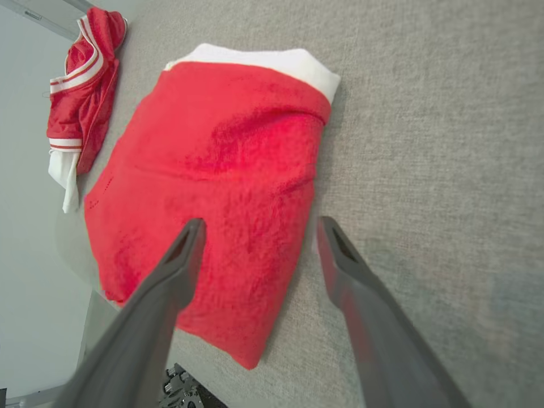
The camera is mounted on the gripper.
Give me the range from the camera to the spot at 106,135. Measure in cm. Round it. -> Approximately 35 centimeters.
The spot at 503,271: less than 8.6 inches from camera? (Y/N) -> Y.
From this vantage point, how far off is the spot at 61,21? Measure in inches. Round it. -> Approximately 30 inches.
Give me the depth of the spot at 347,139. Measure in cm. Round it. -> Approximately 14 centimeters.
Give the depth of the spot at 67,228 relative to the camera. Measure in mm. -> Approximately 413 millimeters.
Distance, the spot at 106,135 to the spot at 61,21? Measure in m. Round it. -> Approximately 0.77 meters.
